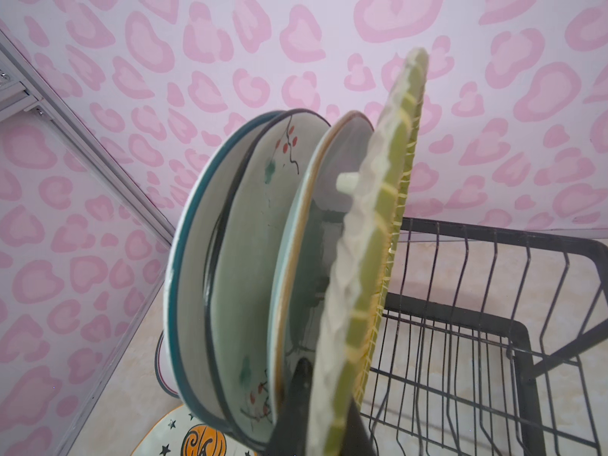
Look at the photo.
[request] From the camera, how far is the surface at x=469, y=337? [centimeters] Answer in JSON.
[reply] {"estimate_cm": 35.2}
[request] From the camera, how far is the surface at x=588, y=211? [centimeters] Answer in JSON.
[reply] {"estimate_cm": 43.1}
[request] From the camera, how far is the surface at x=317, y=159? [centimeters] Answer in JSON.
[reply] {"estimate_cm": 9.9}
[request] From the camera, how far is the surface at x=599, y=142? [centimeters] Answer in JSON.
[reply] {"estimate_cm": 35.2}
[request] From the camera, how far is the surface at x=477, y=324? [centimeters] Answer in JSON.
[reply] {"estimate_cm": 35.9}
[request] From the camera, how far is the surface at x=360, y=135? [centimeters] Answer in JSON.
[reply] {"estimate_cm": 13.9}
